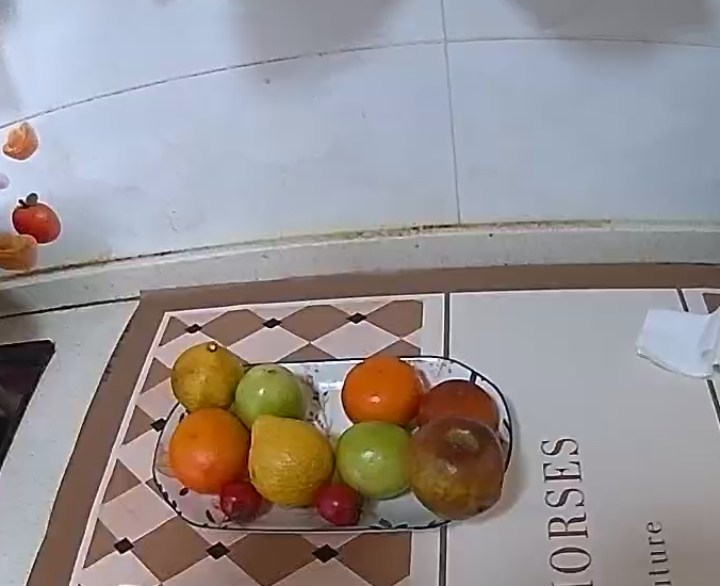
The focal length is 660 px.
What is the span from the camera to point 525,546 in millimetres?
415

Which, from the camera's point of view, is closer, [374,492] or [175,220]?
[374,492]

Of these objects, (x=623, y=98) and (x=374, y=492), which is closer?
(x=374, y=492)

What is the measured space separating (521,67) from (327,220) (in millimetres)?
236

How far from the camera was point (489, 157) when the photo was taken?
0.575 metres

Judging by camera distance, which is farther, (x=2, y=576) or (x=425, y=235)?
(x=425, y=235)

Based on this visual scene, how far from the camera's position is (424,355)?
566 mm

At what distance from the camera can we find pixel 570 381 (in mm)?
518

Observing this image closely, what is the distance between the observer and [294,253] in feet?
2.142

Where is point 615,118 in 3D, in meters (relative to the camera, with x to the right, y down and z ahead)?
(0.216, -0.159, 0.531)

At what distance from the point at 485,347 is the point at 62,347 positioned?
447mm

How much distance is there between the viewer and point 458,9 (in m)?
0.485

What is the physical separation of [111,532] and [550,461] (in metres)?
0.352

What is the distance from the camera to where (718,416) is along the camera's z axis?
0.467 m

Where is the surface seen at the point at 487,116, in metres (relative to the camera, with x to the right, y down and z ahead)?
(0.106, -0.155, 0.549)

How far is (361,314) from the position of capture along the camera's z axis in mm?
619

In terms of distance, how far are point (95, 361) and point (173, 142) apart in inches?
9.21
